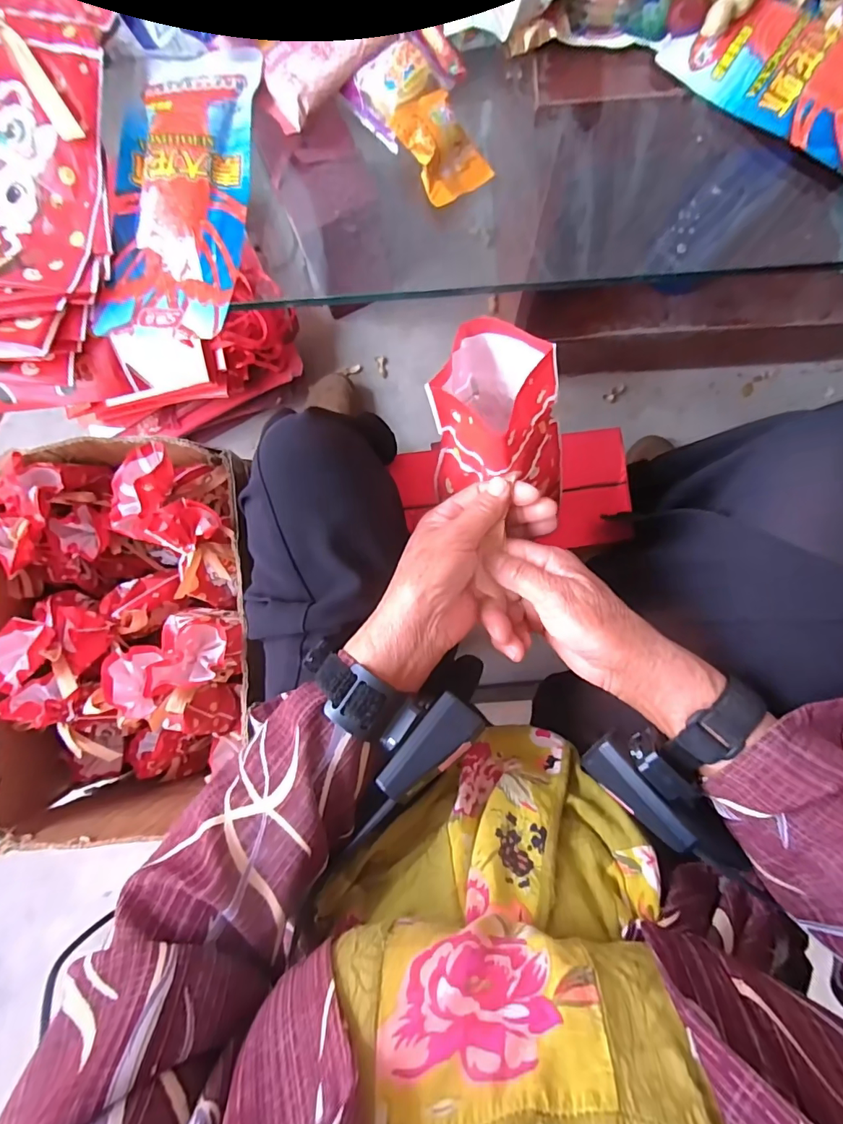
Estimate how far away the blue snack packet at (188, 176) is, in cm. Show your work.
Edge pixels: (204, 53), (163, 325)
True span ≈ 18.4 cm
Apparent span = √((204 − 163)² + (325 − 53)²) = 275 px
Focal length ≈ 470 px
Distance from the camera = focal length × true span / apparent span = 470 × 18.4 / 275 = 31.4 cm
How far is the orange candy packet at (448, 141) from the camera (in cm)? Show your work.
Edge pixels: (413, 99), (464, 196)
True span ≈ 7.1 cm
Apparent span = √((464 − 413)² + (196 − 99)²) = 110 px
Distance from the camera = focal length × true span / apparent span = 470 × 7.1 / 110 = 30.3 cm
